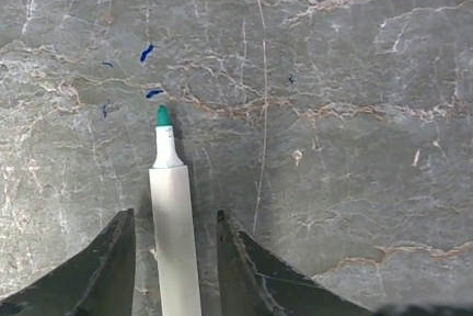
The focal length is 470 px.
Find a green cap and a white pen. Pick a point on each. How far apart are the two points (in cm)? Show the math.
Green cap: pixel (162, 110), depth ≈ 15.6 cm
White pen: pixel (169, 181), depth ≈ 15.3 cm
Offset in the image plane ≈ 2.3 cm
Depth offset = 15.6 - 15.3 = 0.3 cm
Straight-line distance = sqrt(offset in the image plane^2 + depth offset^2) = sqrt(2.3^2 + 0.3^2) = 2.3 cm
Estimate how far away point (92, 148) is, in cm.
16.0
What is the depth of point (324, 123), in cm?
15.7
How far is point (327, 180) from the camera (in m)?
0.158
